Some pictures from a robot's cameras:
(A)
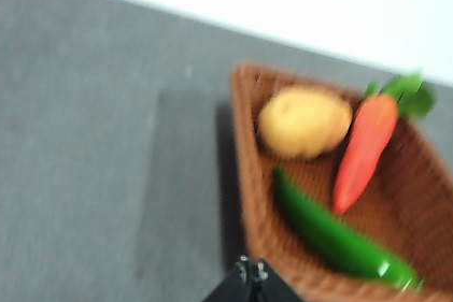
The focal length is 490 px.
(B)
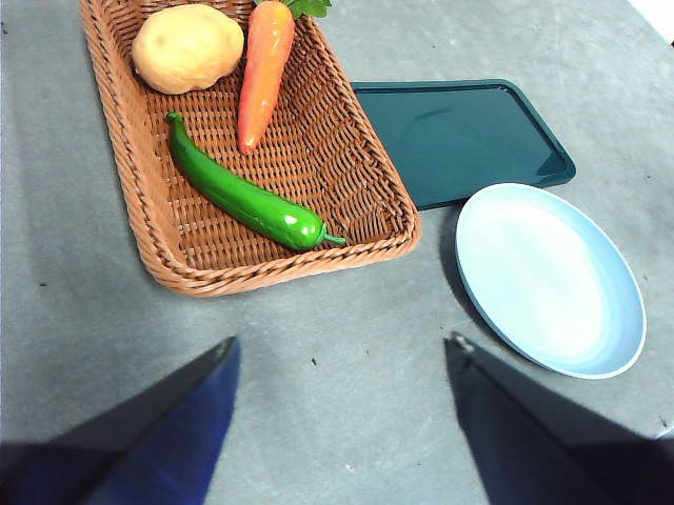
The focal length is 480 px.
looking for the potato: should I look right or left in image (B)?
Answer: Left.
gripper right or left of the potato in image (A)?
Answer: Left.
